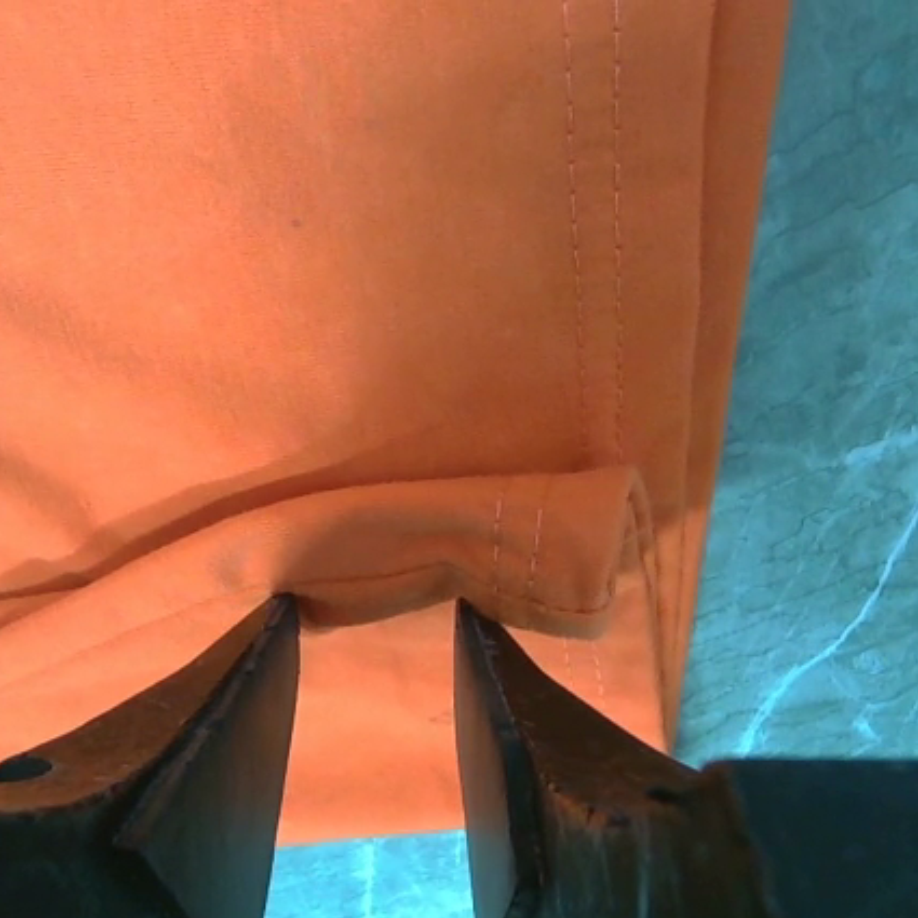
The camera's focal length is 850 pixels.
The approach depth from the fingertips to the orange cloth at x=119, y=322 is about 21 mm.
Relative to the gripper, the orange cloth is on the left.
